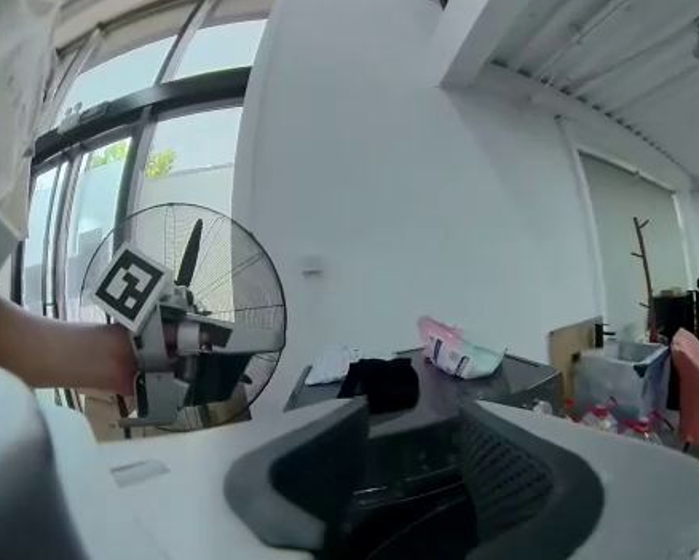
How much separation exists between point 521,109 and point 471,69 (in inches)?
22.94

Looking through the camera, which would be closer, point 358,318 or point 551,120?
point 358,318

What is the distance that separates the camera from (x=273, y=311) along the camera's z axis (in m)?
0.852

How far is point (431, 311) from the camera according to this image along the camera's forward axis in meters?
1.108

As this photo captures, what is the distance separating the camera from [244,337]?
247 mm

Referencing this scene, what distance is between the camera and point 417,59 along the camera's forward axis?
1.226 m

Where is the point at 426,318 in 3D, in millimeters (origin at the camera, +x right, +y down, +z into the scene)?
(197, 100, 597)

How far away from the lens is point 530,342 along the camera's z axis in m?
1.115

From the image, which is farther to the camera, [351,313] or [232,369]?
[351,313]

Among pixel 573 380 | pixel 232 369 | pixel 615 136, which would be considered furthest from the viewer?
pixel 615 136

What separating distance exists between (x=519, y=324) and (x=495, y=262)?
0.393 meters

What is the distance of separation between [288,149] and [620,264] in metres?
2.856

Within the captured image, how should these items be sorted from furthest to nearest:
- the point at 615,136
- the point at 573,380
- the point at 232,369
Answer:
the point at 615,136 → the point at 573,380 → the point at 232,369

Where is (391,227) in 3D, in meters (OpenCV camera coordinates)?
(0.196, -0.254, 1.133)

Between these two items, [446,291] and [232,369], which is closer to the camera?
[232,369]

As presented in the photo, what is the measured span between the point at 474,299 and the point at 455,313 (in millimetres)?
135

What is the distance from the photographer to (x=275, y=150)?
114.3 cm

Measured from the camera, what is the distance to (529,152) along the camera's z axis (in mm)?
1229

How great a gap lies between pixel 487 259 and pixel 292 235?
990 mm

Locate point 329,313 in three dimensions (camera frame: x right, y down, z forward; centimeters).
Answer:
(-9.1, 14.9, 109.7)

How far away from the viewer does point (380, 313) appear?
1101 mm

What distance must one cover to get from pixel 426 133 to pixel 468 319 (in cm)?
105.4

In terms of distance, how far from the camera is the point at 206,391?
24.8 centimetres
